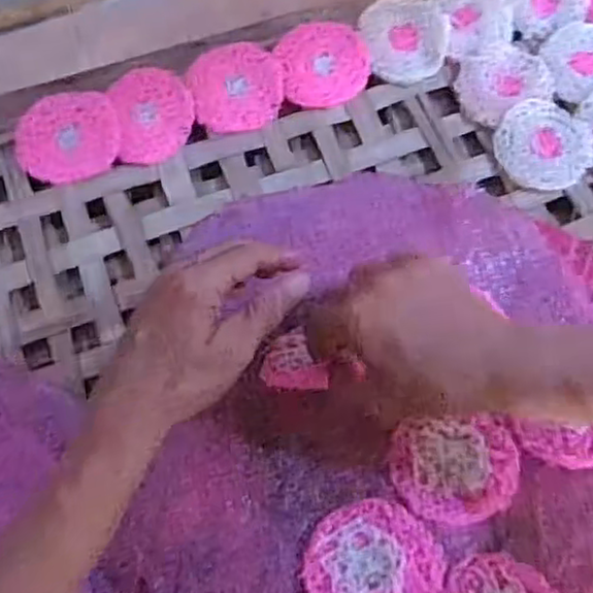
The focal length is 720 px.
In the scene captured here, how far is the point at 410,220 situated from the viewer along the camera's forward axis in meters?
0.54

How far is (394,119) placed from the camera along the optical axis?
23.17 inches

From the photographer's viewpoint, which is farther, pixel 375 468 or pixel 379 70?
pixel 379 70

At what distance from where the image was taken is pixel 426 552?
1.461 ft

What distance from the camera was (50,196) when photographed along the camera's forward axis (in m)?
0.57

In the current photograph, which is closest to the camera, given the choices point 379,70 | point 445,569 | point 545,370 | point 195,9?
point 545,370

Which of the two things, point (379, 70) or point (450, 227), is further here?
point (379, 70)

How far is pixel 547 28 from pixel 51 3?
52.2 cm

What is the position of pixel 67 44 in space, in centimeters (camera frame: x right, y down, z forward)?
(-20.8, -23.0, 65.1)

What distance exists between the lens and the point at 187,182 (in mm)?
567

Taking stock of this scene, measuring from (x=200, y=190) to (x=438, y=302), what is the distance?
0.25 m

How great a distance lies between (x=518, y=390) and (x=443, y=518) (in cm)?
11.9

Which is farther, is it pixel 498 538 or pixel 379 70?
pixel 379 70

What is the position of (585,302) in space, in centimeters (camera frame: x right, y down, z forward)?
(21.1, 0.4, 51.2)

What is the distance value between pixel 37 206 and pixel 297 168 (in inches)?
7.93

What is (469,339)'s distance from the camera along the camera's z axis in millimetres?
383

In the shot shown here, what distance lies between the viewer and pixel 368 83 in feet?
1.92

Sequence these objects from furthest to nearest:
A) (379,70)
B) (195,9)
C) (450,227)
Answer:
(195,9) → (379,70) → (450,227)

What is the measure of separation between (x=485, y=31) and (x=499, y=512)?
38.6cm

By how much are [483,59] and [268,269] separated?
0.29 m

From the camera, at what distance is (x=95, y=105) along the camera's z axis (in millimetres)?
572

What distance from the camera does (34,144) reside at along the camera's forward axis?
0.57m

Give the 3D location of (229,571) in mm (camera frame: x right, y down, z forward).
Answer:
(-38, 162, 453)
